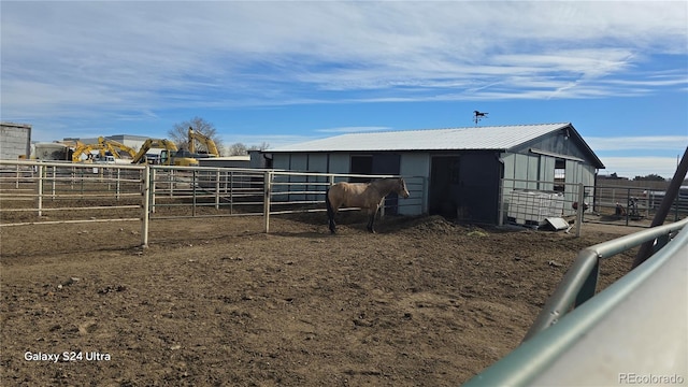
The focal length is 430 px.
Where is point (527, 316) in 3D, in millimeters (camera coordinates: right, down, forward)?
(1831, 1229, 4266)

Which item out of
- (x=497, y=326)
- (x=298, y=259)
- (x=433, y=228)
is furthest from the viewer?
(x=433, y=228)

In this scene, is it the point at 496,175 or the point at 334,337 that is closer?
the point at 334,337

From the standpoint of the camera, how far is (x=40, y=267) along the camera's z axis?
5242 mm

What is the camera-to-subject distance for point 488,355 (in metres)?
3.28

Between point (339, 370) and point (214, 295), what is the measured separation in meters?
1.99

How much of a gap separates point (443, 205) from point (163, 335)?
457 inches

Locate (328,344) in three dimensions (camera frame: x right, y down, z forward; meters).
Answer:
(-0.12, 1.17, 3.32)

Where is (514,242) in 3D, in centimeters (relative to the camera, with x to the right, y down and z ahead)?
(357, 102, 894)

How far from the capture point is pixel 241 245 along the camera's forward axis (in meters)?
7.42

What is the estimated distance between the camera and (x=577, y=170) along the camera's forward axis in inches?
659

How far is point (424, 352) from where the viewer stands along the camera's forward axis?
3268 millimetres

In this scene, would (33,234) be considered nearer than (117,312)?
No

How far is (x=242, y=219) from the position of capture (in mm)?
11055

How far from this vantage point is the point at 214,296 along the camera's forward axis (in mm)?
4359

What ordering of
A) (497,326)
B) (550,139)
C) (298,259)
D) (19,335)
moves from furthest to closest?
1. (550,139)
2. (298,259)
3. (497,326)
4. (19,335)

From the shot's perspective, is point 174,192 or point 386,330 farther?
point 174,192

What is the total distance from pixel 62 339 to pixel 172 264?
244cm

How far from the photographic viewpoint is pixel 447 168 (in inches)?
595

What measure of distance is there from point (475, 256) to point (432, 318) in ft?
12.0

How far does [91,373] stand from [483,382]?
9.46 feet

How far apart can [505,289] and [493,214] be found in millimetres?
6574

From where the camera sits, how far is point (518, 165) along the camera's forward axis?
488 inches
